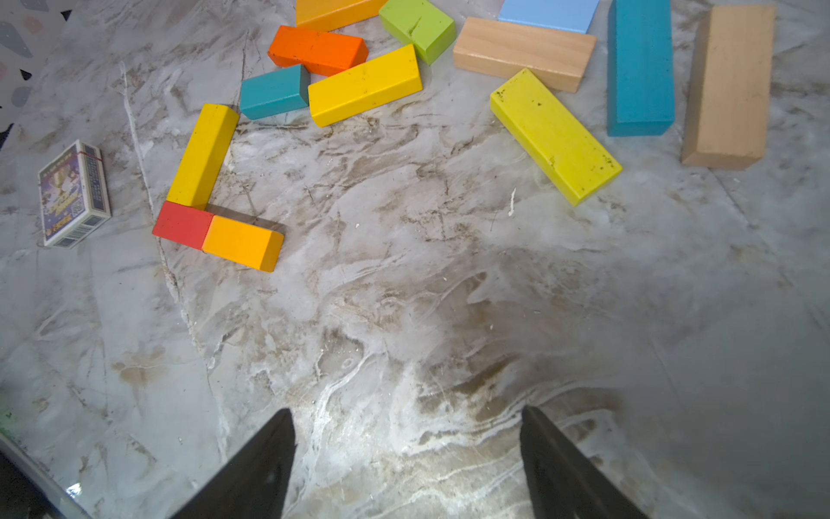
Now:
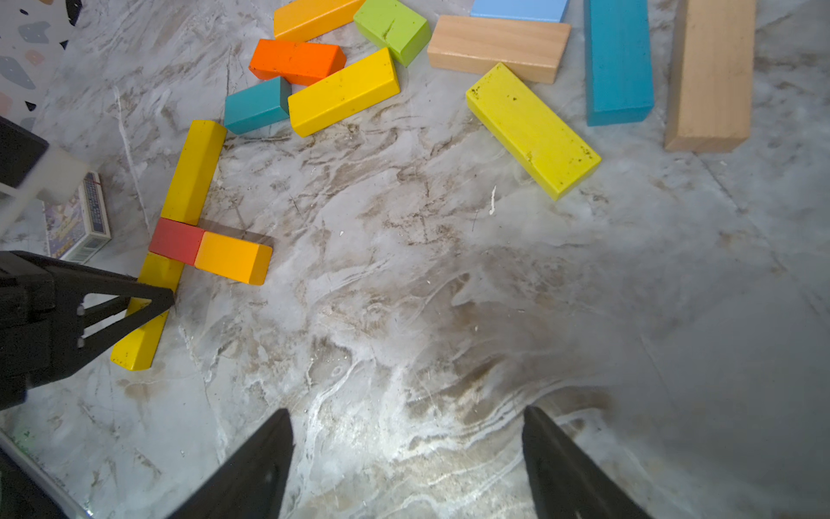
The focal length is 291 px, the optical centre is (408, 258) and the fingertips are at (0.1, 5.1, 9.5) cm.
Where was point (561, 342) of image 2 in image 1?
[575, 344]
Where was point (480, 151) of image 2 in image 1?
[501, 153]
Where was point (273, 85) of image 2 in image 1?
[293, 73]
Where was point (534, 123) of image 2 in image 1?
[558, 129]
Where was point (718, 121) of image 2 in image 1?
[735, 139]
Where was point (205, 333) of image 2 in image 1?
[210, 318]
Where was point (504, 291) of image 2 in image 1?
[520, 291]
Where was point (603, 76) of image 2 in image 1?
[625, 88]
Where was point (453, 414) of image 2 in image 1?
[465, 411]
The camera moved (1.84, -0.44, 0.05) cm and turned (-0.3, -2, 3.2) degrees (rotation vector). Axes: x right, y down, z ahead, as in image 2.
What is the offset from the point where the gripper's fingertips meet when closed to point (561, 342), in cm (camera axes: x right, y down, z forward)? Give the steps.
Same point in image 1: (575, 344)
Lens distortion: small
With the camera's turn undone = (575, 344) rotated by (0.3, 2, -3.2) degrees = (593, 334)
Disparity in x = 593 - 561 = 32 px
Pixels from centre = 593 - 408 = 185 px
Depth = (focal length * move right - pixels from centre * move ahead) / disparity = (291 * 1.84 - 185 * 0.05) / 32 = (535.44 - 9.25) / 32 = 526.19 / 32 = 16.4 cm
Right of the camera ~ 8.6 cm
Down from the camera ~ 4.4 cm
Offset = (right, down, depth) - fingertips = (8.6, 4.4, 16.4) - (0.1, 5.1, 9.5) = (8.5, -0.7, 6.9) cm
Would the fingertips close on that exact spot? no
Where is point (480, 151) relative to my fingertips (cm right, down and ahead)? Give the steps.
Same point in image 1: (501, 153)
Lens distortion: small
With the camera's turn undone = (501, 153) rotated by (0.3, 2, -3.2) degrees = (506, 145)
Disparity in x = 506 - 480 = 26 px
Pixels from centre = 506 - 408 = 98 px
Depth = (focal length * move right - pixels from centre * move ahead) / disparity = (291 * 1.84 - 98 * 0.05) / 26 = (535.44 - 4.9) / 26 = 530.54 / 26 = 20.4 cm
Right of the camera ~ 5.0 cm
Down from the camera ~ -7.0 cm
Offset = (right, down, depth) - fingertips = (5.0, -7.0, 20.4) - (0.1, 5.1, 9.5) = (4.9, -12.1, 10.9) cm
Would the fingertips close on that exact spot? no
